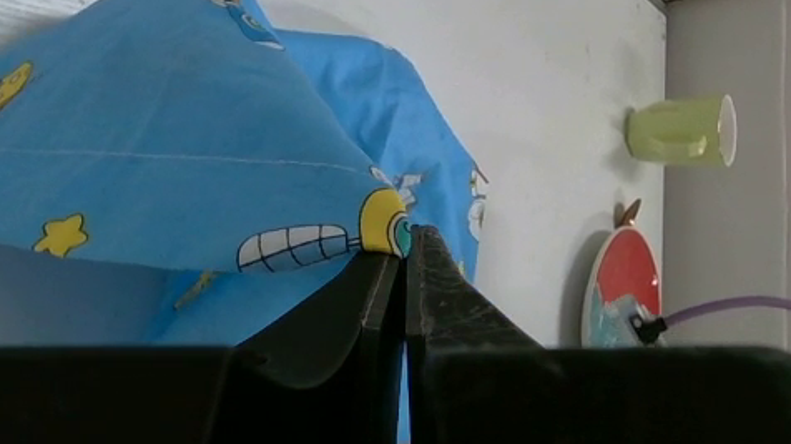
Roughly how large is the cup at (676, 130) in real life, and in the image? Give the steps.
Physical size ≈ 12.5 cm
Edges: (625, 130), (735, 130)
Apparent size = 735 - 625 = 110 px
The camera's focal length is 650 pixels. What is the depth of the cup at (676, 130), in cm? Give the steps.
Depth = focal length * physical size / apparent size = 650 * 12.5 / 110 = 73.9 cm
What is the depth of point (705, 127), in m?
0.724
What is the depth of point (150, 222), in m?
0.157
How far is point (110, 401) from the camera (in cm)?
3.2
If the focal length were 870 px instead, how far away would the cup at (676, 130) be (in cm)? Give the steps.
Depth = focal length * physical size / apparent size = 870 * 12.5 / 110 = 98.9 cm
